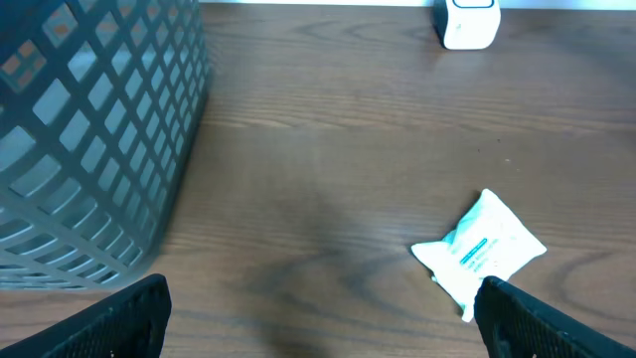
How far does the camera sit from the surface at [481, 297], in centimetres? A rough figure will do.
Around 9 centimetres.
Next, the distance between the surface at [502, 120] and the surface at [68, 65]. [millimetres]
Just about 499 millimetres.
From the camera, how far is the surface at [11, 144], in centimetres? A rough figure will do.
Somewhere near 15 centimetres.
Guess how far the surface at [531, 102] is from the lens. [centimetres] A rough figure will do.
That's 49 centimetres.
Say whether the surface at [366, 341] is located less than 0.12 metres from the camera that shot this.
nope
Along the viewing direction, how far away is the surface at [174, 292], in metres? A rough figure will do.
0.32 metres, roughly.
